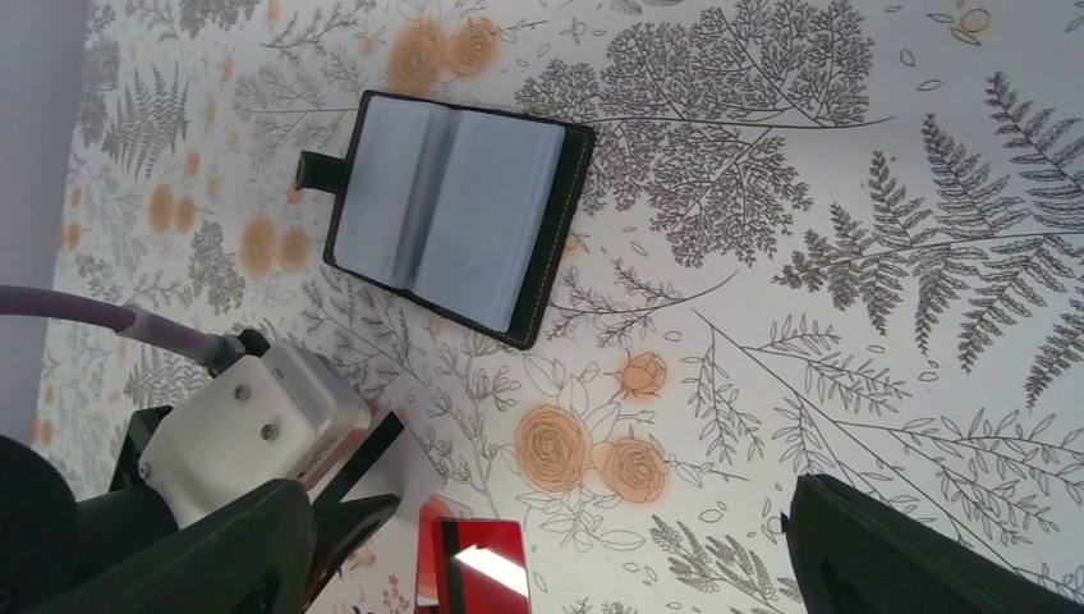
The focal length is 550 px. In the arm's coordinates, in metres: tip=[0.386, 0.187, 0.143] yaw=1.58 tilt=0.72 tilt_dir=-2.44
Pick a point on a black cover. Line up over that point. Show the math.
Black cover: at (321, 172)
Where the gripper would land: (733, 427)
Offset right in the image ≈ -0.221 m
Offset up in the image ≈ 0.136 m
Image right, in the arm's axes = (cos(yaw), sin(yaw)) = (cos(1.58), sin(1.58)) = (-0.009, 1.000)
Image up, in the arm's axes = (-sin(yaw), cos(yaw)) = (-1.000, -0.009)
Move = offset right × image right + offset up × image up = -0.221 × (-0.009, 1.000) + 0.136 × (-1.000, -0.009) = (-0.134, -0.222) m
Goal = tip + move = (0.386, 0.187) + (-0.134, -0.222) = (0.252, -0.035) m
Length of the move = √((-0.134)² + (-0.222)²) = 0.259 m
Lined up before the move (within 0.02 m)? 0.259 ≥ 0.02, so no
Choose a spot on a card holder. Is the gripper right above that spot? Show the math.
Card holder: at (453, 184)
Where the gripper would land: (733, 427)
Offset right in the image ≈ -0.128 m
Offset up in the image ≈ 0.113 m
Image right, in the arm's axes = (cos(yaw), sin(yaw)) = (cos(1.58), sin(1.58)) = (-0.009, 1.000)
Image up, in the arm's axes = (-sin(yaw), cos(yaw)) = (-1.000, -0.009)
Move = offset right × image right + offset up × image up = -0.128 × (-0.009, 1.000) + 0.113 × (-1.000, -0.009) = (-0.112, -0.129) m
Goal = tip + move = (0.386, 0.187) + (-0.112, -0.129) = (0.274, 0.058) m
Length of the move = √((-0.112)² + (-0.129)²) = 0.171 m
Lined up (within 0.02 m)? 0.171 ≥ 0.02, so no
